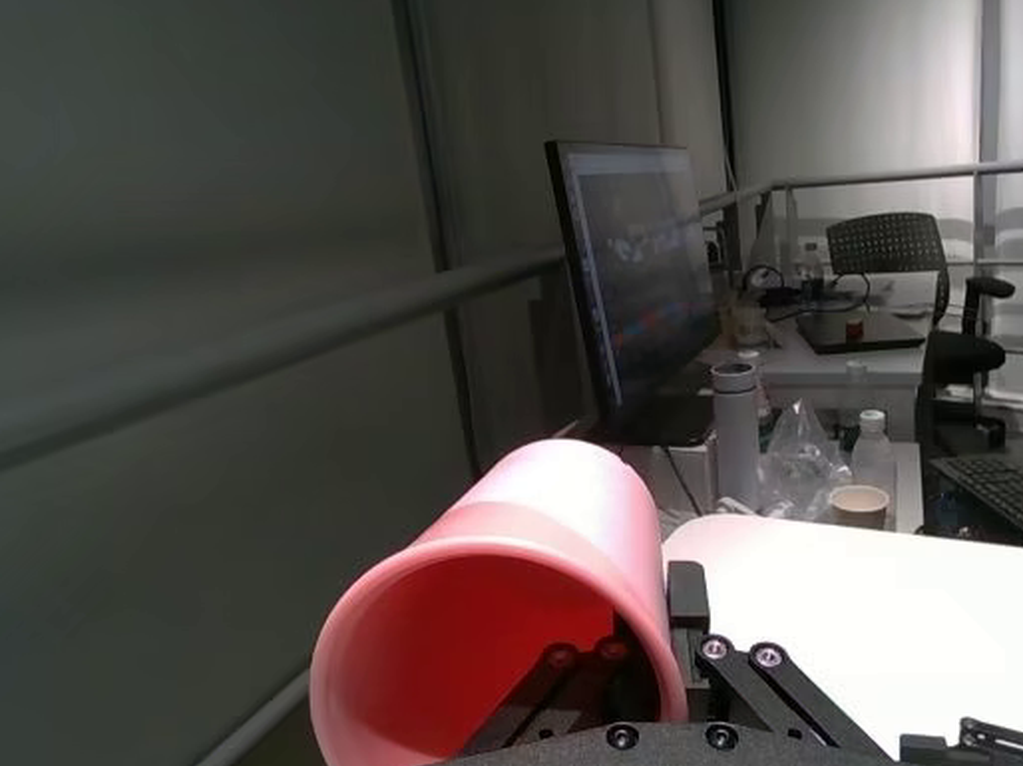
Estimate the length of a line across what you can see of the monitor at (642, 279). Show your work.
True size ≈ 35.7 cm
Endpoints: (616, 147), (662, 381)
Size in pixels = √((662 − 616)² + (381 − 147)²) = 238 px
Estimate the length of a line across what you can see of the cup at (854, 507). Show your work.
True size ≈ 6.5 cm
Endpoints: (832, 507), (886, 507)
Size in pixels = 886 − 832 = 54 px
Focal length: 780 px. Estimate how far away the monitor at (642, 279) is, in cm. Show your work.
Depth = focal length × true size ÷ size in pixels = 780 × 35.7 ÷ 238 = 117.0 cm
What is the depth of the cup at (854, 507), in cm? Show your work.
Depth = focal length × true size ÷ size in pixels = 780 × 6.5 ÷ 54 = 93.9 cm
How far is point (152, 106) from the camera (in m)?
0.849
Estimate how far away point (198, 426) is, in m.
0.889
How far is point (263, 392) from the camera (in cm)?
98.3
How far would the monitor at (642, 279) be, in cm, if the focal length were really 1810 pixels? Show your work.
Depth = focal length × true size ÷ size in pixels = 1810 × 35.7 ÷ 238 = 271.5 cm
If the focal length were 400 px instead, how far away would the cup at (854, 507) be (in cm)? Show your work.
Depth = focal length × true size ÷ size in pixels = 400 × 6.5 ÷ 54 = 48.1 cm
